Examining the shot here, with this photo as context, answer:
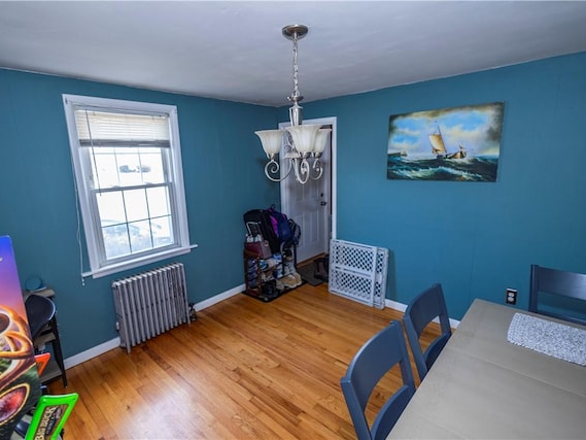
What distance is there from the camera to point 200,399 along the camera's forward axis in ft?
6.88

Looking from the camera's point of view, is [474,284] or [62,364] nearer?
[62,364]

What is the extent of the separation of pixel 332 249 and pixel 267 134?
2.26 m

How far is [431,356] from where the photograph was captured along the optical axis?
63.3 inches

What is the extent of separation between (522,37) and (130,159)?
2993mm

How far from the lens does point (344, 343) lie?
270 centimetres

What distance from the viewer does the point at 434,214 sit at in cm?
288

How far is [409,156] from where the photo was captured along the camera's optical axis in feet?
9.58

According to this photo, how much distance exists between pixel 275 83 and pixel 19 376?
8.20ft

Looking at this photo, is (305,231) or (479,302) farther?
(305,231)

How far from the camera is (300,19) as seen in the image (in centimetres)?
141

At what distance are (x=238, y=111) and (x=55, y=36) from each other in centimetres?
205

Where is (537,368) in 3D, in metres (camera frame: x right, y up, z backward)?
(1.02, -0.62, -1.26)

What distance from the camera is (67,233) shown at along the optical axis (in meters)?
2.34

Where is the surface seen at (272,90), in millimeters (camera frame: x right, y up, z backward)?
(-199, 1245, -2869)

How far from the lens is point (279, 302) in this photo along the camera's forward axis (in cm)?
349

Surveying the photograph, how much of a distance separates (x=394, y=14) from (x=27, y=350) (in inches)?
74.8

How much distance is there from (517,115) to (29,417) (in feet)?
10.6

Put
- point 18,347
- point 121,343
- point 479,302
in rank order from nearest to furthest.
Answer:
point 18,347
point 479,302
point 121,343

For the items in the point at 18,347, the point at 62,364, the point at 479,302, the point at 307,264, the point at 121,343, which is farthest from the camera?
the point at 307,264

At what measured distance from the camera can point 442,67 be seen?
91.0 inches

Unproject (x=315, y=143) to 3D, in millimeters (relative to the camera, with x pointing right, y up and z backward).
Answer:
(110, 373, -1467)
